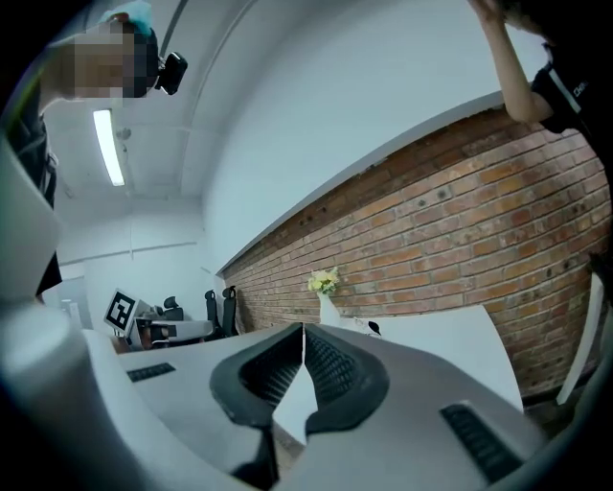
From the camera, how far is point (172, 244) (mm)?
About 1941 millimetres.
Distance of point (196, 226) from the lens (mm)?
About 2260 millimetres.
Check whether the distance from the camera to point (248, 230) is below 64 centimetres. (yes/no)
No.
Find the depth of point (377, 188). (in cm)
About 56.6 centimetres.
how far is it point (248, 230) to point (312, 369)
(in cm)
About 114.9 centimetres.
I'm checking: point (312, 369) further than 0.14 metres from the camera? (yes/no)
No.
